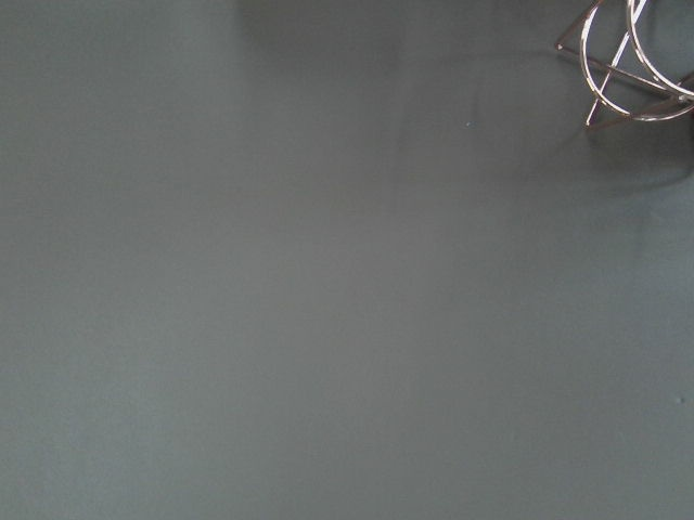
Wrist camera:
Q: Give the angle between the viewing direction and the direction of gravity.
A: Approximately 9°
